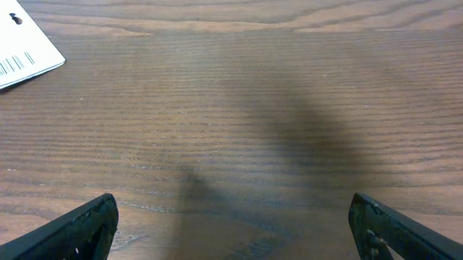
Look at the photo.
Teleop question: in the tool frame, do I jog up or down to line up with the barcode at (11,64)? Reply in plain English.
For pointing at the barcode at (11,64), the required vertical shift in the tool frame is up.
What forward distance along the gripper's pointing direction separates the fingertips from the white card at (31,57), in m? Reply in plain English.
Depth-wise, along the approach, the white card at (31,57) lies in front of the fingers by 0.151 metres.
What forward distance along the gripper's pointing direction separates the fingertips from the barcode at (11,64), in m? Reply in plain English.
Depth-wise, along the approach, the barcode at (11,64) lies in front of the fingers by 0.141 metres.
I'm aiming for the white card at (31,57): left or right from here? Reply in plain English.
Measured against the claw, the white card at (31,57) lies left.
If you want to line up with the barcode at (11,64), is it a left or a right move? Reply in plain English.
With the gripper as reference, the barcode at (11,64) sits to the left.
